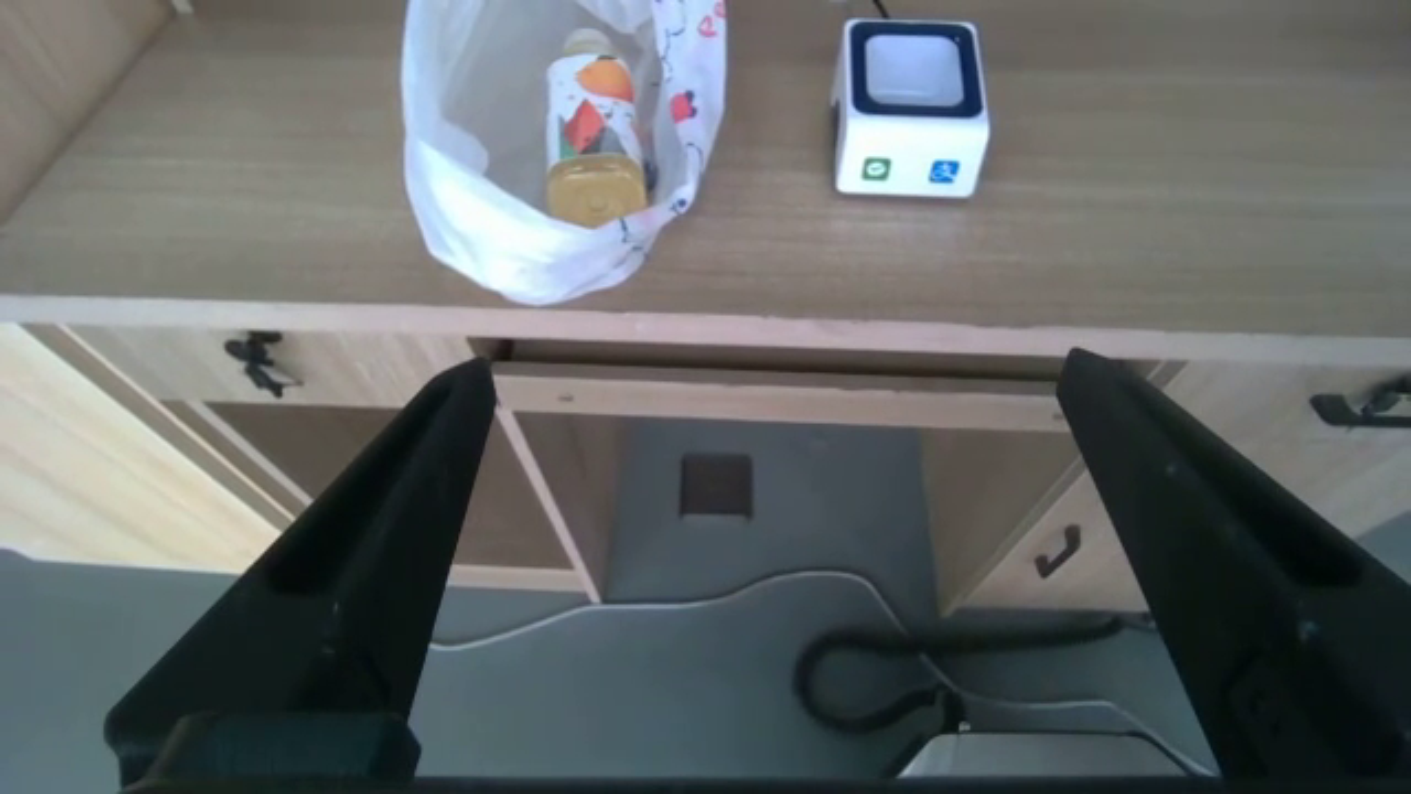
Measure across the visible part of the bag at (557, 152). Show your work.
Real size ≈ 18.2 cm
Opposite edges: (406, 152), (711, 152)
Size in pixels = 711 − 406 = 305 px
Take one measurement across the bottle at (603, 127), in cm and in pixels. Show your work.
Real size ≈ 5.6 cm
Opposite edges: (547, 127), (636, 127)
Size in pixels = 636 − 547 = 89 px
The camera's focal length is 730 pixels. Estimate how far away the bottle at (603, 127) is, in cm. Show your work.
Depth = focal length × real size ÷ size in pixels = 730 × 5.6 ÷ 89 = 45.9 cm
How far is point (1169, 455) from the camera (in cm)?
9.9
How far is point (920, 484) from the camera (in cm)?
118.4
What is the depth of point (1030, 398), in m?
0.55
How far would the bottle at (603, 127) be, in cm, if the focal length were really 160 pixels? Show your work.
Depth = focal length × real size ÷ size in pixels = 160 × 5.6 ÷ 89 = 10.1 cm
